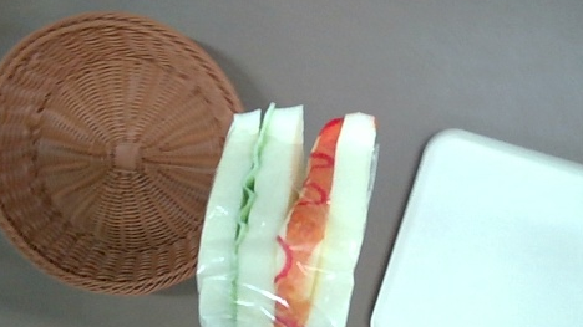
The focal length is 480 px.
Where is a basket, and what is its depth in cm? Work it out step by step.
Position in the image: (102, 119)
Opposite edges: (60, 279), (135, 16)
Size in the image = √((135 - 60)² + (279 - 16)²) = 273 px
Real size ≈ 29.0 cm
Depth = focal length × real size / size in the image = 480 × 29.0 / 273 = 51.0 cm
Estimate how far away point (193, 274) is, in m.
0.52
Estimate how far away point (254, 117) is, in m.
0.18
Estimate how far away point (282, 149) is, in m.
0.17
